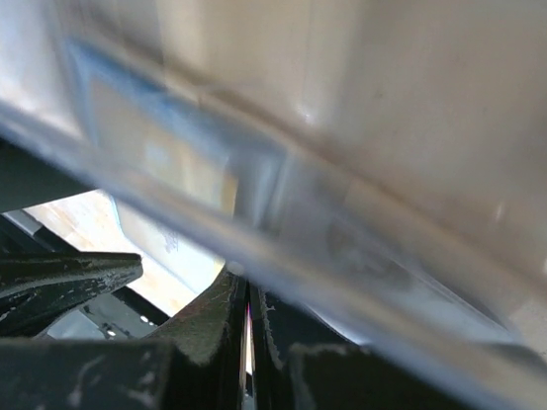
Estimate depth: point 522,84. Answer in metres.

0.068 m

between point 124,345 and point 366,319 which is further from camera

Point 366,319

Say the depth of point 1,89. Answer in metres.

0.190 m

Depth of point 350,175 from the viewer, in metres?

0.101 m

